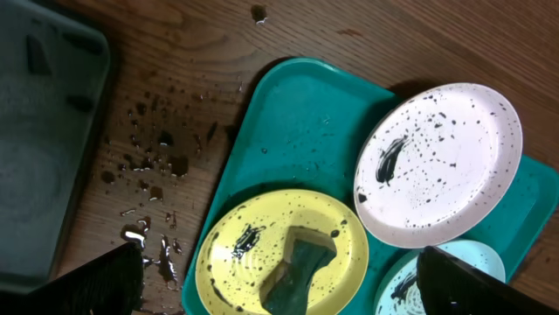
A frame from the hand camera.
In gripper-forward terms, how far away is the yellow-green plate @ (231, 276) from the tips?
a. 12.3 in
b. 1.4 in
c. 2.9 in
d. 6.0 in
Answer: d
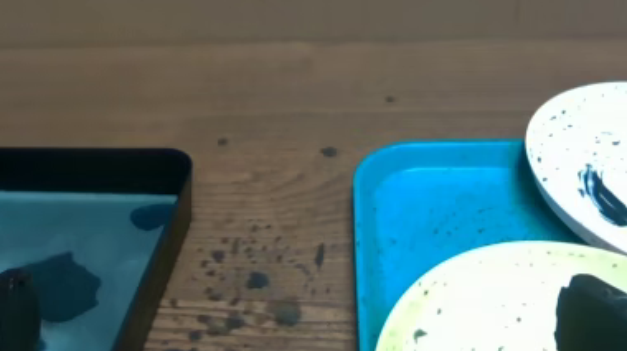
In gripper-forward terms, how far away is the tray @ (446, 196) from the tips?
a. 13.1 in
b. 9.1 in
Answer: b
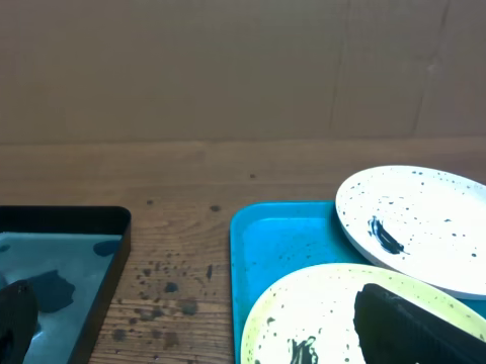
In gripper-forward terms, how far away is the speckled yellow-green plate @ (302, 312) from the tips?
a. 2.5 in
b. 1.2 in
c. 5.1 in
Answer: c
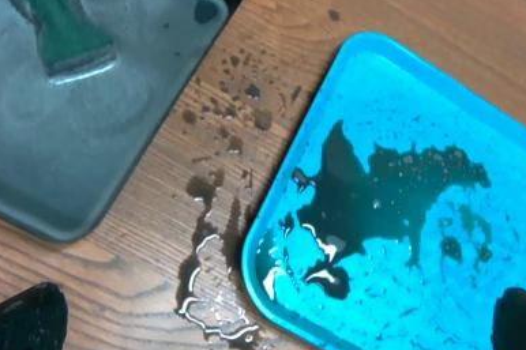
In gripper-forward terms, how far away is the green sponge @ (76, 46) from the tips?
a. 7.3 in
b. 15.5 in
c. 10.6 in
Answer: c
